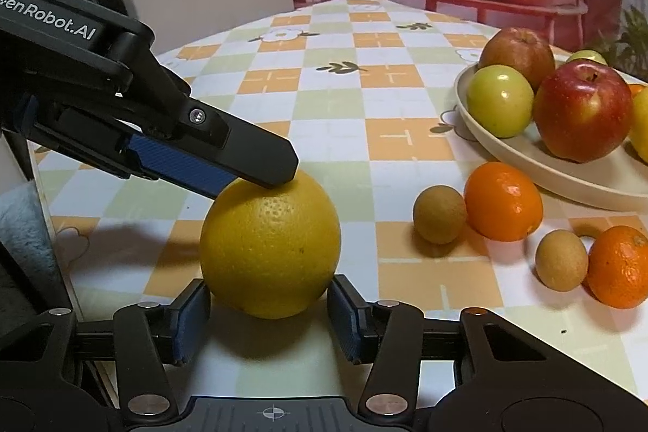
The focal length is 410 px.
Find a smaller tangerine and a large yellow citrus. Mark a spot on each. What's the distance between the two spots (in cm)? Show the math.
Smaller tangerine: at (502, 200), depth ≈ 16.0 cm
Large yellow citrus: at (270, 246), depth ≈ 12.1 cm
Gap in the image plane ≈ 10.5 cm
Depth gap = 16.0 - 12.1 = 3.9 cm
Distance = sqrt(gap in the image plane^2 + depth gap^2) = sqrt(10.5^2 + 3.9^2) = 11.2 cm
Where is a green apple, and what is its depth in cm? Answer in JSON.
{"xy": [499, 95], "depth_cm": 21.2}
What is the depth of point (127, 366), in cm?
6.7
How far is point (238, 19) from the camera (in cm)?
121.8
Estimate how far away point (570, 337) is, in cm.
12.5
